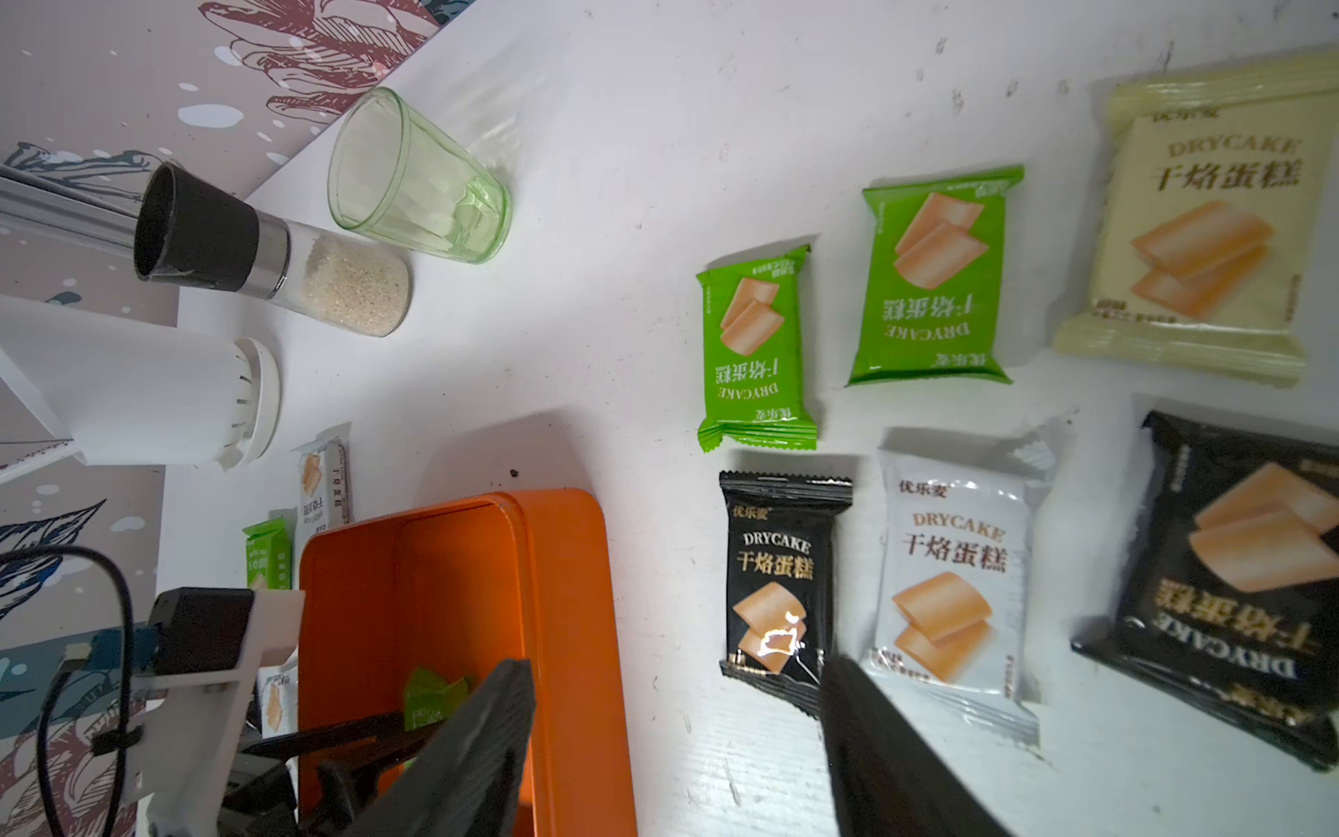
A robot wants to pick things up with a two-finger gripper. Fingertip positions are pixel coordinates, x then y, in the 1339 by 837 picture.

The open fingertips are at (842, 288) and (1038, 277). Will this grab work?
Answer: Yes

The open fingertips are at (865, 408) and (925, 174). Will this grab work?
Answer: Yes

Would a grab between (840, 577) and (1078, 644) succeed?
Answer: No

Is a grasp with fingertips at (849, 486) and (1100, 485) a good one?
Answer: No

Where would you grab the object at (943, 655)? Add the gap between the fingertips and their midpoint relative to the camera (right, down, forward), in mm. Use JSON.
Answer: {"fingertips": [[925, 714], [953, 448]], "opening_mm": 90, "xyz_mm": [99, 56, 171]}

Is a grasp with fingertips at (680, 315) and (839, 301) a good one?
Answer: Yes

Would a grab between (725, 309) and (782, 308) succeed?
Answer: No

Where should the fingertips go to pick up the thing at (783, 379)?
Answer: [[692, 362], [831, 345]]

